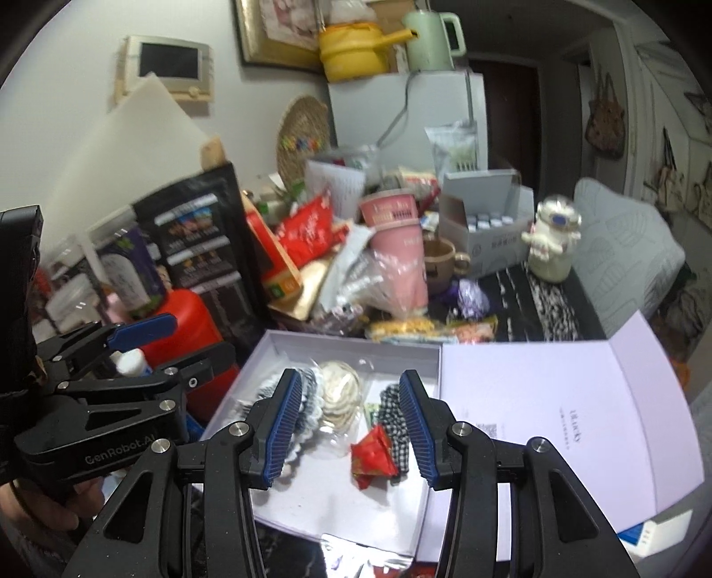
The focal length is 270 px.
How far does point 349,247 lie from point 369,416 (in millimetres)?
224

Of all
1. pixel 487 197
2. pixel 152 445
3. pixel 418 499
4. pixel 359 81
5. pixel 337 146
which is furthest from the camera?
pixel 337 146

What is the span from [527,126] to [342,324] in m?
3.741

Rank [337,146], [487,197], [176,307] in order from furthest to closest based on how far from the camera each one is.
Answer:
[337,146] > [487,197] > [176,307]

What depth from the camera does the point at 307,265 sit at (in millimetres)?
411

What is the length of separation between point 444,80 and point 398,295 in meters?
0.748

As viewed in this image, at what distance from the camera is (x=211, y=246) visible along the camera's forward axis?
0.987 feet

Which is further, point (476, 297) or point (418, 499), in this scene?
point (476, 297)

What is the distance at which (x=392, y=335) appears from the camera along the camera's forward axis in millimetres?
322

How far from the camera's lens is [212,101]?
1.352 ft

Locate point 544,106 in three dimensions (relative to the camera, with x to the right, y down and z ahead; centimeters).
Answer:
(234.3, -236.9, 201.3)

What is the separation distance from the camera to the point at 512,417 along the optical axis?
19.6cm

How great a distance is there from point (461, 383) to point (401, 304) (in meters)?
0.141

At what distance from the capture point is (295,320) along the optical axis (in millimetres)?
371

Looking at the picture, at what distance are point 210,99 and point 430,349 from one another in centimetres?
62.7

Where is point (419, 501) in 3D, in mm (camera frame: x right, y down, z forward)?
(65, 188, 205)

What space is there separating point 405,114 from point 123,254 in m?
0.844

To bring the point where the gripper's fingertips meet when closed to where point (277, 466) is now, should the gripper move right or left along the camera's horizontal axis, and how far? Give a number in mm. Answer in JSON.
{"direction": "left", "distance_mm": 24}

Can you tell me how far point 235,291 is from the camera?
333 mm

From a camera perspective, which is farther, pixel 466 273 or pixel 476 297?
pixel 466 273

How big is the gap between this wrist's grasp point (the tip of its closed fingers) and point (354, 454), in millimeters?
143

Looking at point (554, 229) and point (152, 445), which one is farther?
point (554, 229)

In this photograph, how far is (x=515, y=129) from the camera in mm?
2455

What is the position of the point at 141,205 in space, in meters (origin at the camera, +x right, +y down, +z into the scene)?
(-0.261, -0.123, 0.253)

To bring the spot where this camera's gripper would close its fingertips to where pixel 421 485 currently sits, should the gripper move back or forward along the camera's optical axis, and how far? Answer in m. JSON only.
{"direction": "forward", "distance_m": 0.089}

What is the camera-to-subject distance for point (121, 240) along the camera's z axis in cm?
19.3

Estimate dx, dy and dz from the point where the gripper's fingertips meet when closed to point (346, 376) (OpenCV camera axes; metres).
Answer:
(-0.005, 0.049, 0.185)
